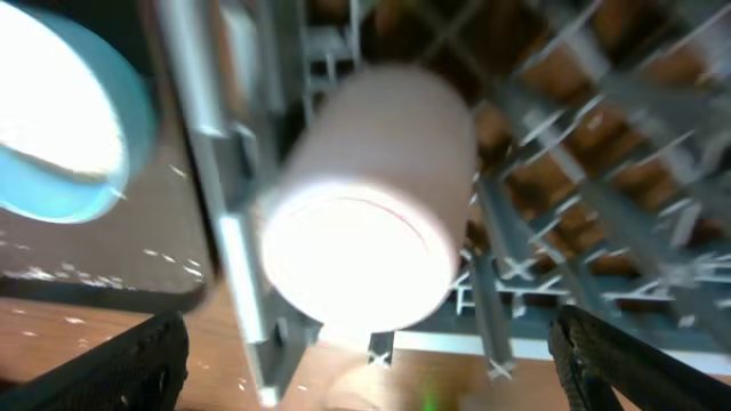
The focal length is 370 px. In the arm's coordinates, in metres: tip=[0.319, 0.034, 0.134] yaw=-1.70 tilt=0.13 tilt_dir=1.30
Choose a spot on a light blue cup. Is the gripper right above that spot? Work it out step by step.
Light blue cup: at (41, 194)
Going straight down, the gripper lands at: (367, 304)
Gap right in the picture: about -0.219 m
Gap up in the picture: about -0.018 m, ignoring height (the point only appears above the landing spot because of the viewpoint)
Picture right, in the arm's axes = (cos(yaw), sin(yaw)) = (cos(-1.70), sin(-1.70)) = (-0.129, -0.992)
Picture up, in the arm's axes = (-sin(yaw), cos(yaw)) = (0.992, -0.129)
Move = gap right * picture right + gap up * picture up = -0.219 * (-0.129, -0.992) + (-0.018) * (0.992, -0.129) = (0.010, 0.220) m
Goal = tip + move = (0.319, 0.034) + (0.010, 0.220) = (0.329, 0.254) m
Distance to move = sqrt(0.010^2 + 0.220^2) = 0.220 m
Lined up (within 0.02 m)? 0.220 >= 0.02, so no
